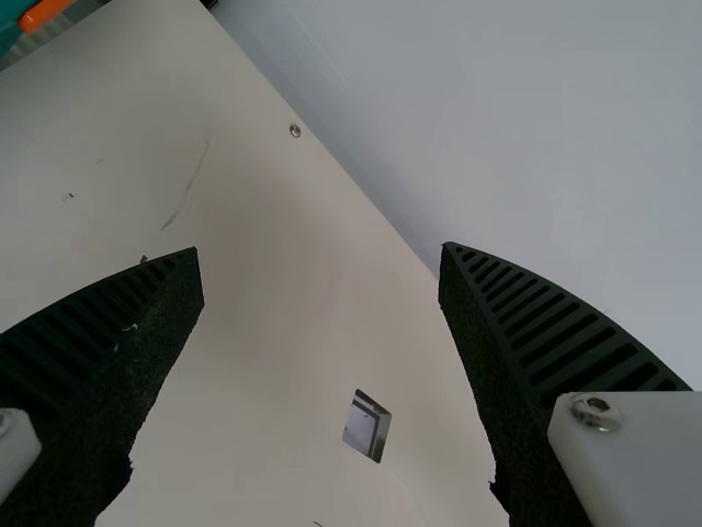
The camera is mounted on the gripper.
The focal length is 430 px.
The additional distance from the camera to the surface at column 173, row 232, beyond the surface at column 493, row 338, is 227 millimetres.
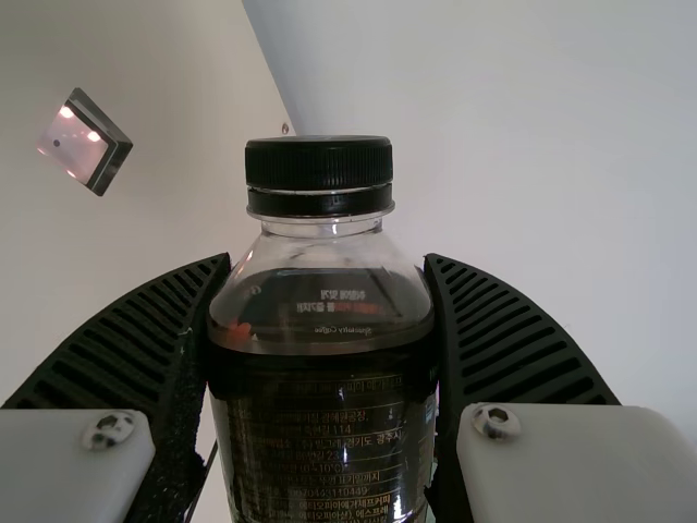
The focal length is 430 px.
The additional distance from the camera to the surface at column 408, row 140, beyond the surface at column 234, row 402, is 499 millimetres.
